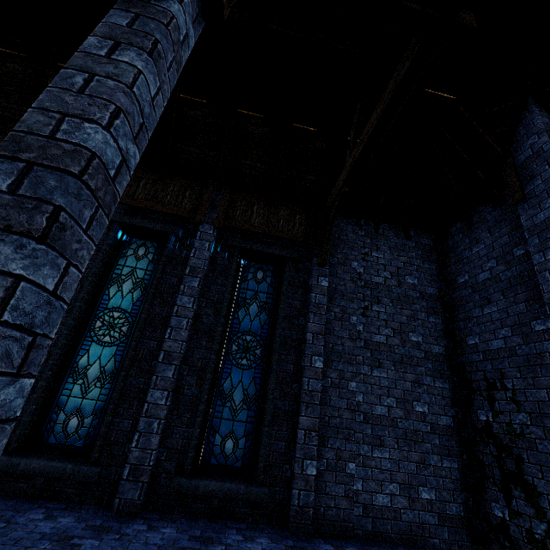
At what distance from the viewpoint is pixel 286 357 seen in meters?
6.23

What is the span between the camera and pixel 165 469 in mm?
5055

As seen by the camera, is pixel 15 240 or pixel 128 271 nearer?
pixel 15 240

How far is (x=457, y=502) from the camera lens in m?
5.47

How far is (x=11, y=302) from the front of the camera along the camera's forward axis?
4.05ft

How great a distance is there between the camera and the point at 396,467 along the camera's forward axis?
18.2 ft

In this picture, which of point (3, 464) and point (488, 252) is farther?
point (488, 252)

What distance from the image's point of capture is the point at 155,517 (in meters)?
4.60

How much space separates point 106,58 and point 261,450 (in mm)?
6059

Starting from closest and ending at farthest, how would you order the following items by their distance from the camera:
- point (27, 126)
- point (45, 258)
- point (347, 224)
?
1. point (45, 258)
2. point (27, 126)
3. point (347, 224)

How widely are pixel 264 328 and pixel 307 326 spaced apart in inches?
41.3

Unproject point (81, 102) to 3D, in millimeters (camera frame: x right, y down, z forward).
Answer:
(-1196, -1063, 1697)

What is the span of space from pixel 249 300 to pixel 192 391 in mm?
2382

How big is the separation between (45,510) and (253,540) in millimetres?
3294

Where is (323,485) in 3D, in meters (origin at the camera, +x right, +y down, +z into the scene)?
(0.92, 3.99, 5.20)

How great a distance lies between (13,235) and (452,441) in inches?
308

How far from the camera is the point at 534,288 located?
5.15 metres

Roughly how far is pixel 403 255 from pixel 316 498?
19.8ft

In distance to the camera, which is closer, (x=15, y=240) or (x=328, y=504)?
(x=15, y=240)

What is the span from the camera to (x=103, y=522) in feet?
13.7

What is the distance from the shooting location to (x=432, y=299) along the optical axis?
7258 mm

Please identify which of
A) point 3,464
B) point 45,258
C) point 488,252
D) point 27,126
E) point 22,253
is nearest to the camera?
point 22,253

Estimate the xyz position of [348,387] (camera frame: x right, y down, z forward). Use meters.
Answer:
(1.60, 2.45, 6.00)
